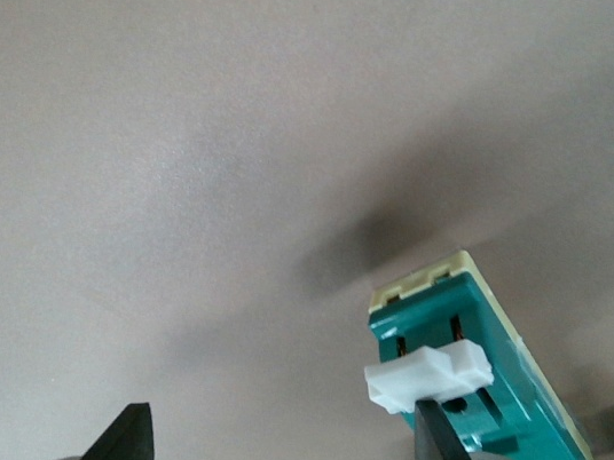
### So how far away from us is the surface at (556, 215) in this picture?
16.1cm

### camera to the white lever near (428, 379) distance pls
14.1cm

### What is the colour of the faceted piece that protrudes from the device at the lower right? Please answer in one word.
White

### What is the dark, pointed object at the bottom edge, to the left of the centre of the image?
A gripper fingertip

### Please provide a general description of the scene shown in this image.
The image shows a close view of a plain, smooth surface with soft shadows across it. At the lower right is a small device with a coloured body, a pale edge and a faceted protruding piece. Dark gripper fingertips are visible along the bottom edge.

